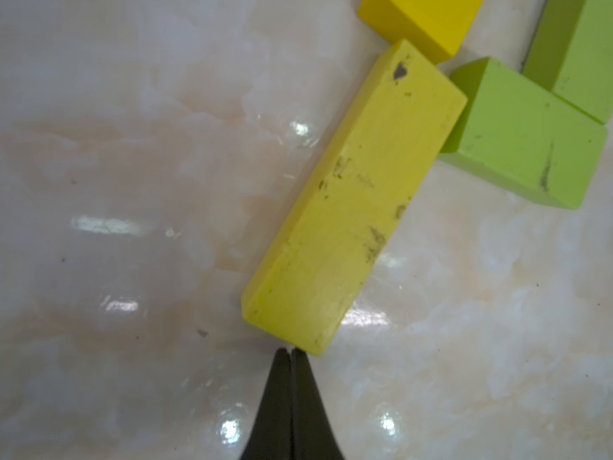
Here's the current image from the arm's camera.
How much do the fingers need to go left or right to get in line with the pale yellow block located at x=356, y=201? Use inches. Answer: To be in line with the pale yellow block located at x=356, y=201, the fingertips should slide 0.7 inches right.
What's the along-axis gap between the gripper tips and the pale yellow block located at x=356, y=201? Use inches. Answer: The pale yellow block located at x=356, y=201 lies ahead of the gripper tips, along the gripper axis, by 0.5 inches.
Up or down relative to the camera picture to get the arm pointing at the pale yellow block located at x=356, y=201? Answer: The gripper, to aim squarely at the pale yellow block located at x=356, y=201, must move in the image up.
